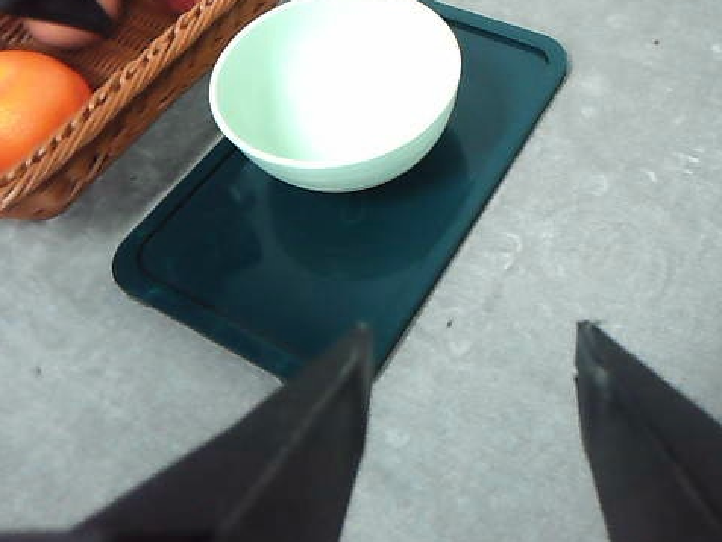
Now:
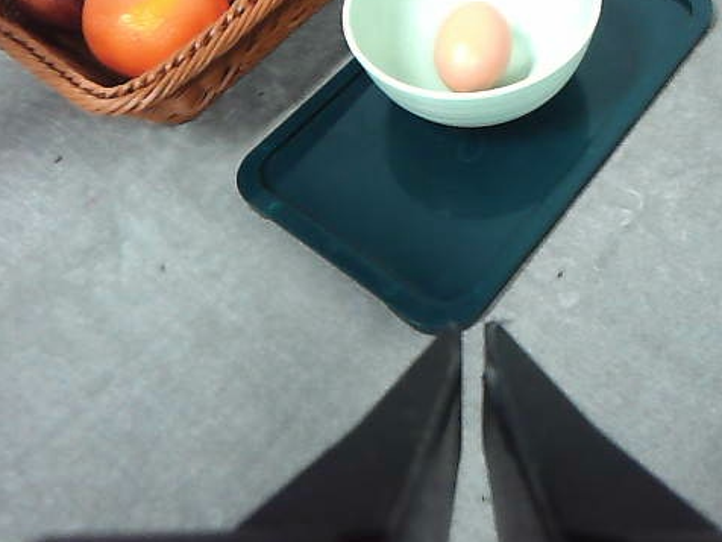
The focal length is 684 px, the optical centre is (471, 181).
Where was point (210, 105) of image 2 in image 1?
[79, 196]
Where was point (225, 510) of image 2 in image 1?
out of view
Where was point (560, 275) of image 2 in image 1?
[450, 324]
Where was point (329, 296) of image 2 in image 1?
[219, 378]
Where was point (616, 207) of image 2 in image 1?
[497, 251]
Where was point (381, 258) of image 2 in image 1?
[270, 332]
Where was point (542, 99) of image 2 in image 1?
[416, 158]
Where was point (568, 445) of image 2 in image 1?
on the gripper
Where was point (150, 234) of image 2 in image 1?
[22, 338]
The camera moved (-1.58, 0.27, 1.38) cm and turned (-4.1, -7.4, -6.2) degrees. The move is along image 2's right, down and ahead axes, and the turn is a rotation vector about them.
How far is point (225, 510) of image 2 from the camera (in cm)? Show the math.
Same point in image 1: out of view, so can't triangulate
Depth by eye ≈ 28.9 cm
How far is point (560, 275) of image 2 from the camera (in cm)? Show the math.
Same point in image 1: (450, 324)
Lens distortion: small
With the camera's turn undone = (450, 324) rotated by (4.1, 7.4, 6.2) degrees = (526, 276)
Parallax in x = 526 - 560 = -34 px
Pixels from centre = 526 - 471 = 55 px
Depth = (focal length · move right - pixels from centre · move ahead) / parallax = (684 · (-1.58) - 55 · 1.38) / (-34) = (-1080.72 - 75.9) / (-34) = -1156.62 / (-34) = 34.0 cm
